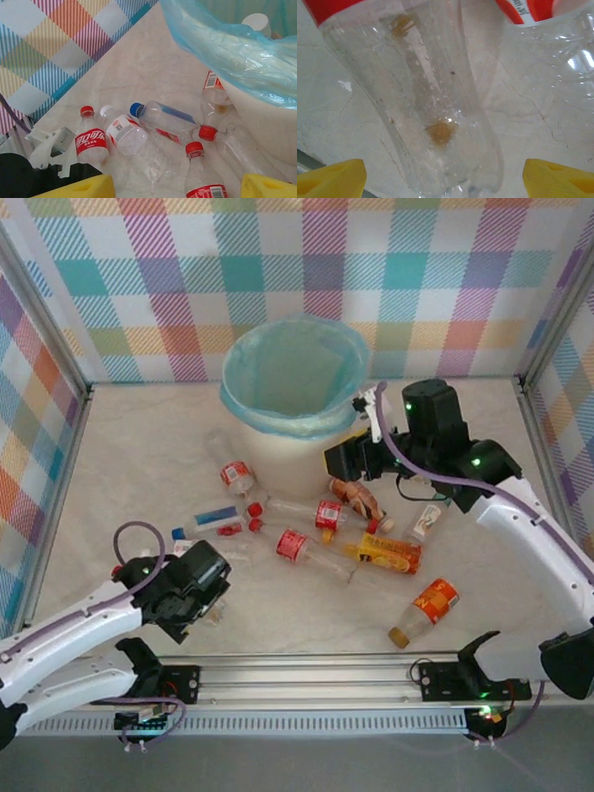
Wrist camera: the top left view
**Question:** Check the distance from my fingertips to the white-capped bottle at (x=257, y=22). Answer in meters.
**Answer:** 0.223 m

